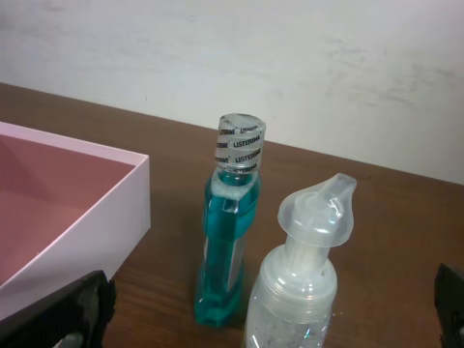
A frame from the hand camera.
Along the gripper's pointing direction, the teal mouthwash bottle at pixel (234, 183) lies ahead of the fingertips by 116 mm.
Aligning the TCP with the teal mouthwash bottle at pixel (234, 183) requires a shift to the left.
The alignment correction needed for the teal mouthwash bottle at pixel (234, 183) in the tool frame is 18 mm left and 22 mm down.
